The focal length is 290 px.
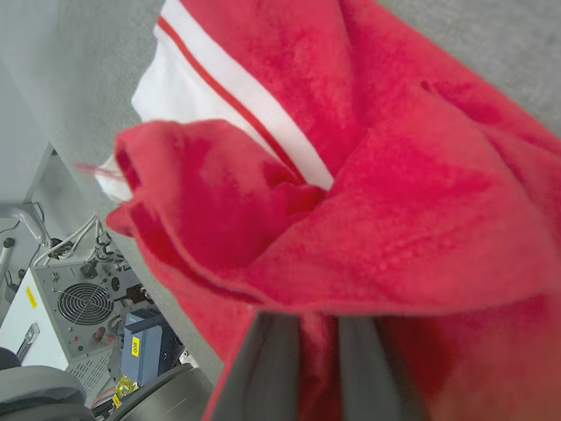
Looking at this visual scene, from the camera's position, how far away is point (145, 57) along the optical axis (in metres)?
0.164

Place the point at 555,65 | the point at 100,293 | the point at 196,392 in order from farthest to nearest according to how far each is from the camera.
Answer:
the point at 100,293 > the point at 196,392 > the point at 555,65

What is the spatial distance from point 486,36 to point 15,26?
1.253 feet

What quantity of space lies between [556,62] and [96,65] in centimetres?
23.7

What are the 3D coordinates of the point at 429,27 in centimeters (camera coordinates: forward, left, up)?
(8.6, -4.8, 6.0)

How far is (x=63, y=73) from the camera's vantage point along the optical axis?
218 mm

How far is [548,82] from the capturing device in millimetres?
69

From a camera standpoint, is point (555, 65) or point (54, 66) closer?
point (555, 65)

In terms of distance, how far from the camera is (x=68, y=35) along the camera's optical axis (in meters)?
0.213

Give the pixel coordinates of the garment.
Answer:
(409, 223)

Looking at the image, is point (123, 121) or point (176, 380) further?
point (176, 380)

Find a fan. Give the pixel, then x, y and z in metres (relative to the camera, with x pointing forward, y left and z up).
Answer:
(80, 304), at (0.776, 0.510, -0.240)

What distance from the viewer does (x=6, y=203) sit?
1.260 metres

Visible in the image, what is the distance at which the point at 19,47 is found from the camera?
0.267 meters

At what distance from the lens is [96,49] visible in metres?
0.191

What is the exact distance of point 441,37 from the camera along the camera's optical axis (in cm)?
8.4

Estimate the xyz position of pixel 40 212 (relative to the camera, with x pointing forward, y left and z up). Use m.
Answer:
(1.324, 1.037, -0.008)

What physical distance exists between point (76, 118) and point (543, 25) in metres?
0.258

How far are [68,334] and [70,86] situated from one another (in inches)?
29.11
